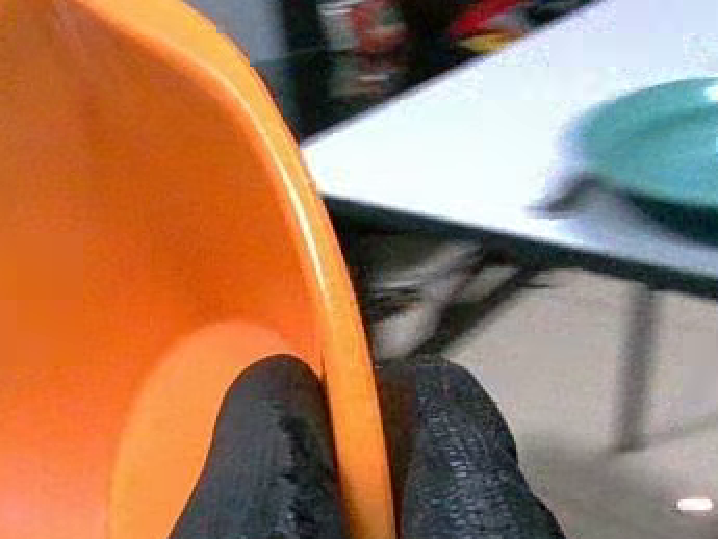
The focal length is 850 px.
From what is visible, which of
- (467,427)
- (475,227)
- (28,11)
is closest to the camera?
(467,427)

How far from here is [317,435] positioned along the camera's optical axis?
2.84 inches

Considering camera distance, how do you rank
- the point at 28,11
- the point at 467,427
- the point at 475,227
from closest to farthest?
1. the point at 467,427
2. the point at 28,11
3. the point at 475,227

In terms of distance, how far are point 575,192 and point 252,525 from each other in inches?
20.49

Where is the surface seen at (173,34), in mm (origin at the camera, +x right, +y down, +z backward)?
(-22, -28, -100)

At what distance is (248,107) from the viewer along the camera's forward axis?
0.293 ft

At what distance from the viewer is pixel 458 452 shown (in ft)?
0.231

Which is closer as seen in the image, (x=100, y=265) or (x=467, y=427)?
(x=467, y=427)

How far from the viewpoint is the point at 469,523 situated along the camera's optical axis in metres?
0.064

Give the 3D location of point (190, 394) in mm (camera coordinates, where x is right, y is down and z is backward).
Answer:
(-33, 25, -163)

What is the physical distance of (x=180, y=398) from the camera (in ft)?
0.545

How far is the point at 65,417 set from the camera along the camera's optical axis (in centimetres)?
18.6

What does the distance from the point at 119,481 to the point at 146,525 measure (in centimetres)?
1.5

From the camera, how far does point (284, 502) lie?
0.063 meters

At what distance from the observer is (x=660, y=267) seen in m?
0.475

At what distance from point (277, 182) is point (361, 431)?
0.027 meters

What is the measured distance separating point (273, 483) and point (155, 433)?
0.380ft

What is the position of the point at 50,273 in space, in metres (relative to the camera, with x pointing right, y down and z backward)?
(-0.065, 0.001, -0.172)

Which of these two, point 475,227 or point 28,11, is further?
point 475,227

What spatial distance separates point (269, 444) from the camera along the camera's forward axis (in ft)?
0.227

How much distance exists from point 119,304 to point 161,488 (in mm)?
39

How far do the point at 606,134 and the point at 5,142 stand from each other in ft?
1.579
